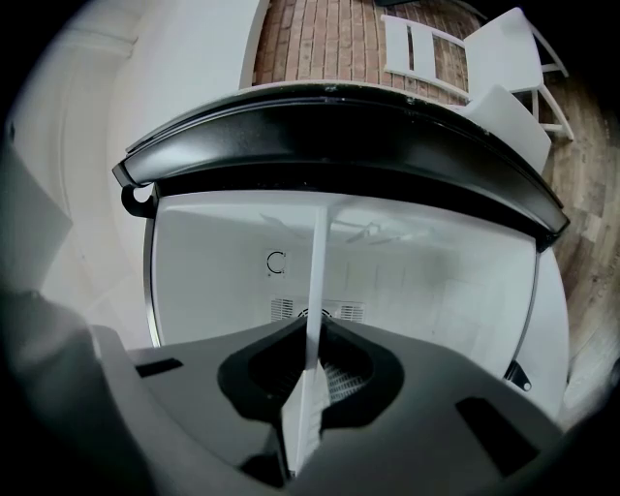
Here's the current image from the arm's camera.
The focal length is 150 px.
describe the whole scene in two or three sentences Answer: a grey and black gripper reaches over an open white compartment that has a thick black edge along its far side and a thin white strip running down its middle. beyond it there's white furniture that looks like a chair, along with reddish brick and wood-look flooring. the view is round and distorted, with dark corners.
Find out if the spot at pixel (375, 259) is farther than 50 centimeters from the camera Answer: No.
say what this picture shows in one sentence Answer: a fisheye view from a gripper looking down into an empty-looking white compartment with a black front edge, with a white chair in the background.
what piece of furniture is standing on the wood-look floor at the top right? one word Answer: chair
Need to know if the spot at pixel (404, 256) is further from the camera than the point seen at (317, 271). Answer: Yes.
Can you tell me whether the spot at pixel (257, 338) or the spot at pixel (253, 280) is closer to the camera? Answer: The spot at pixel (257, 338).
